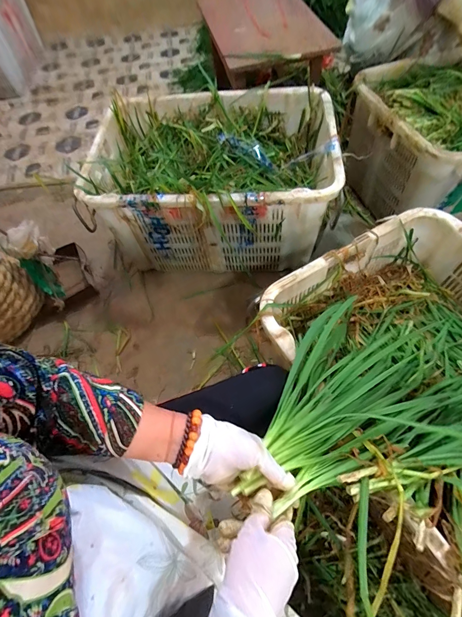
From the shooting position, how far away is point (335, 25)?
1.94 m

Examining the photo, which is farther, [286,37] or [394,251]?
[286,37]

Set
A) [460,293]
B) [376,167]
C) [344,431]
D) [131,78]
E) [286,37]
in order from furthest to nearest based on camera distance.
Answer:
[131,78] > [286,37] > [376,167] > [460,293] > [344,431]

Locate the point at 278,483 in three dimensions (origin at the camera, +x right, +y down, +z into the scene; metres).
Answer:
(0.054, 0.197, 0.353)

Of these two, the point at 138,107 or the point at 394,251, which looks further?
the point at 138,107

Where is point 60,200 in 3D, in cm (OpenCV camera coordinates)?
(-80.2, -50.6, 147.6)

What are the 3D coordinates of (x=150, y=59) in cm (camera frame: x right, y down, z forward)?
(-59.5, -182.4, 230.1)

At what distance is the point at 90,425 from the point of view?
30.7cm

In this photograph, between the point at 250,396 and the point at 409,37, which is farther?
the point at 409,37

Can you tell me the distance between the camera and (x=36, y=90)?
2168 mm

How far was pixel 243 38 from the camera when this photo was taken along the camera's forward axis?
1.25m

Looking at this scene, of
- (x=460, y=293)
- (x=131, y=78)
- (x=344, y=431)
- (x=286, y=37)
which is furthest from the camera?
(x=131, y=78)

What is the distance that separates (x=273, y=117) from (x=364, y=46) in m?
0.48

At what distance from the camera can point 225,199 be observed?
771mm

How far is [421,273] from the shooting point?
74.9 centimetres

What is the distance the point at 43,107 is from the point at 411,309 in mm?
2465

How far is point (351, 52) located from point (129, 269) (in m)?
1.22

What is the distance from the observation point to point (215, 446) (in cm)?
33.5

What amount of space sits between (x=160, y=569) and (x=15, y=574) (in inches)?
6.92

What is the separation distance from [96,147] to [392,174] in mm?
963

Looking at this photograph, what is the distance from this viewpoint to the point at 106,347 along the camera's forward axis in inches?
39.84

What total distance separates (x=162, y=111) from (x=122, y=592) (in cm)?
127.1

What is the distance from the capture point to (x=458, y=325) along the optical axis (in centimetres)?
66.7
